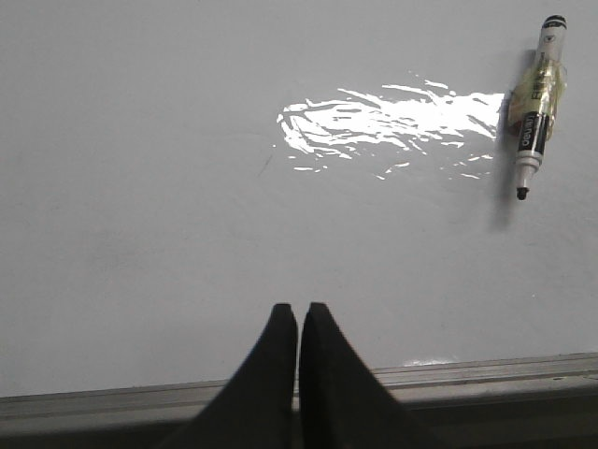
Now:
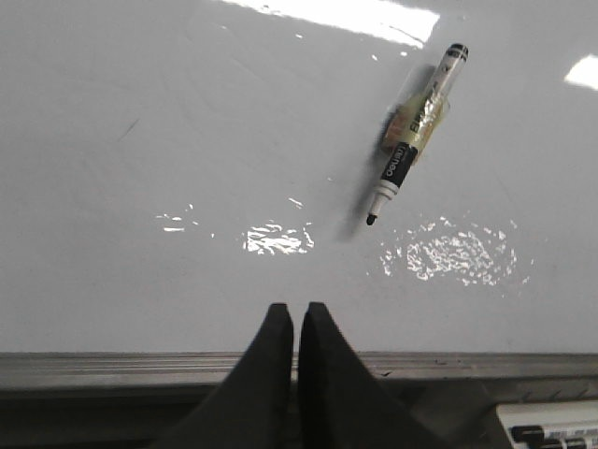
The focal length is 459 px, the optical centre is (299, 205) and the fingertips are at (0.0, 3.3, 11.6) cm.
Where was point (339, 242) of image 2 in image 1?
[494, 234]
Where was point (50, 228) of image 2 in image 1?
[214, 259]
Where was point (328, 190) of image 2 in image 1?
[465, 184]
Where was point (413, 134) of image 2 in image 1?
[537, 101]
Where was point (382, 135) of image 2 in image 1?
[504, 120]
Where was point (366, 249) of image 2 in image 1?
[528, 236]
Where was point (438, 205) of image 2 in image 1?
[594, 177]
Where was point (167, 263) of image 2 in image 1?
[323, 279]
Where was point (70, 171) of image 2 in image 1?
[223, 208]
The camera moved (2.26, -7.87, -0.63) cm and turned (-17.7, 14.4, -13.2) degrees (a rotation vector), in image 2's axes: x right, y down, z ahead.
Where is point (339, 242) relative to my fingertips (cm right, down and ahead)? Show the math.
In image 1: (494, 234)
Lens distortion: small
Corrected for the turn = (494, 234) rotated by (17.7, -14.4, 13.2) degrees = (376, 123)
Shift in y = 123 − 242 = -119 px
Pixels from centre = 123 − 205 = -82 px
Depth = (focal length × move down − pixels from centre × move ahead) ÷ shift = (459 × (-7.87) − (-82) × (-0.63)) ÷ (-119) = (-3612.33 − 51.66) ÷ (-119) = -3663.99 ÷ (-119) = 30.8 cm
Right of the camera = (x − centre x) × depth ÷ focal length = (339 − 299) × 30.8 ÷ 459 = 2.7 cm
Down from the camera = (y − centre y) × depth ÷ focal length = (242 − 205) × 30.8 ÷ 459 = 2.5 cm
Offset = (right, down, depth) − fingertips = (2.7, 2.5, 30.8) − (0.0, 3.3, 11.6) = (2.7, -0.8, 19.2) cm
Would the fingertips close on that exact spot? no
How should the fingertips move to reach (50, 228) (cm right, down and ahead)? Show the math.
In image 1: (214, 259)
Lens distortion: small
Corrected for the turn = (214, 259) rotated by (17.7, -14.4, 13.2) degrees = (89, 77)
Shift in y = 77 − 228 = -151 px
Pixels from centre = 77 − 205 = -128 px
Depth = (focal length × move down − pixels from centre × move ahead) ÷ shift = (459 × (-7.87) − (-128) × (-0.63)) ÷ (-151) = (-3612.33 − 80.64) ÷ (-151) = -3692.97 ÷ (-151) = 24.5 cm
Right of the camera = (x − centre x) × depth ÷ focal length = (50 − 299) × 24.5 ÷ 459 = -13.3 cm
Down from the camera = (y − centre y) × depth ÷ focal length = (228 − 205) × 24.5 ÷ 459 = 1.2 cm
Offset = (right, down, depth) − fingertips = (-13.3, 1.2, 24.5) − (0.0, 3.3, 11.6) = (-13.3, -2.1, 12.9) cm
Would the fingertips close on that exact spot? no
